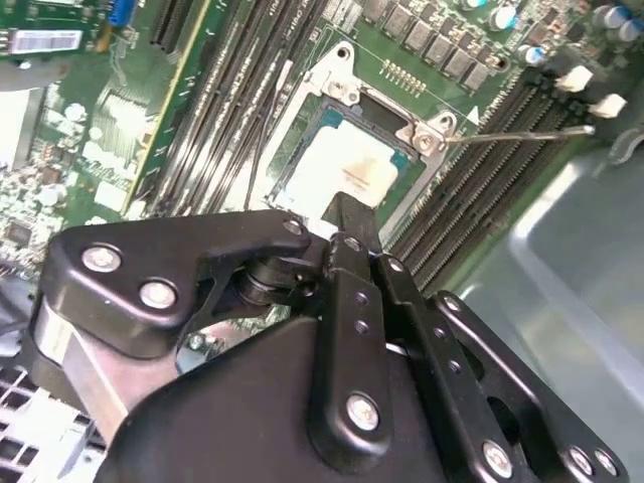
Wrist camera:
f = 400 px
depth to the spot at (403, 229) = 0.209 m
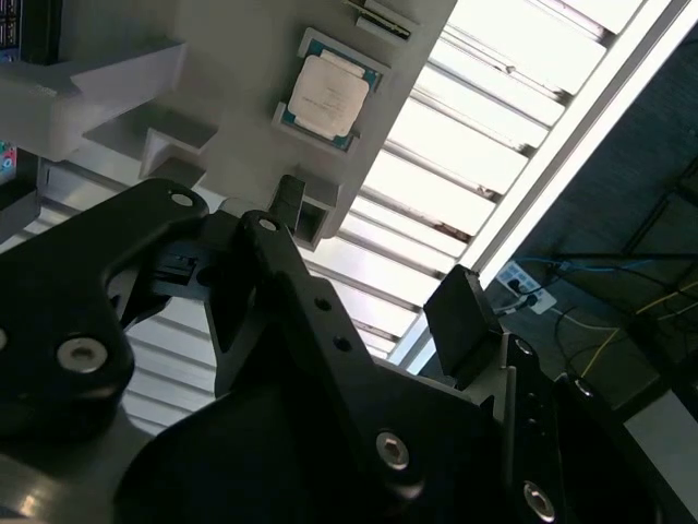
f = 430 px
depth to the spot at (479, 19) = 0.264 m
